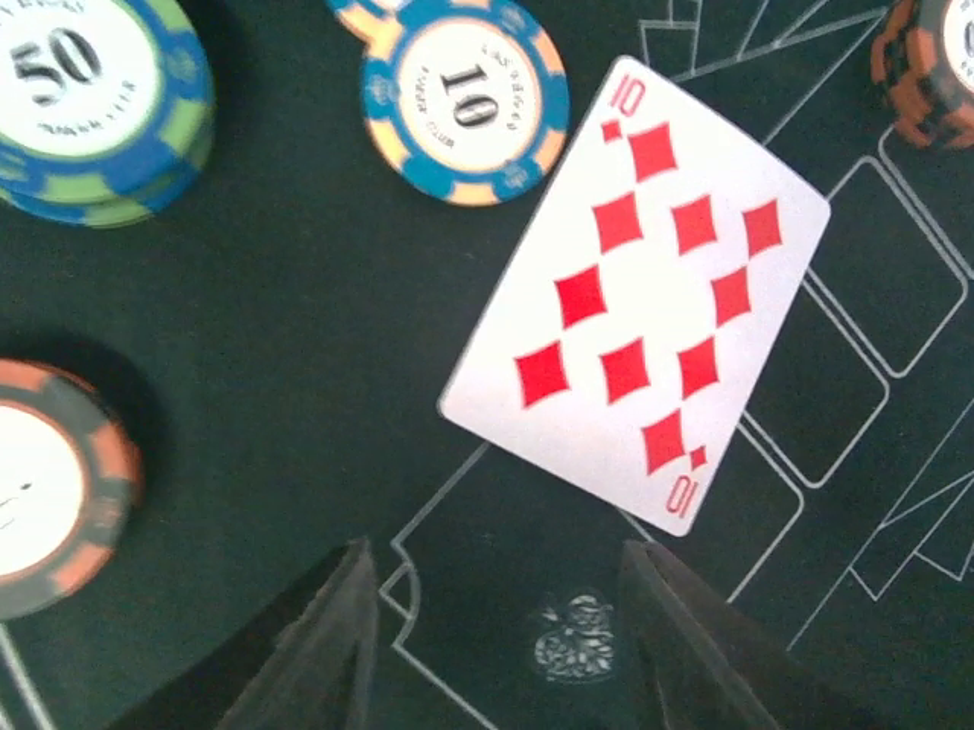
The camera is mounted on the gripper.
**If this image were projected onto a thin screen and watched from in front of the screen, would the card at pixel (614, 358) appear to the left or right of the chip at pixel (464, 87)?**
right

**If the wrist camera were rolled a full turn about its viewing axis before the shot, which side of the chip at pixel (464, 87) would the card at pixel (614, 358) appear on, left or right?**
right

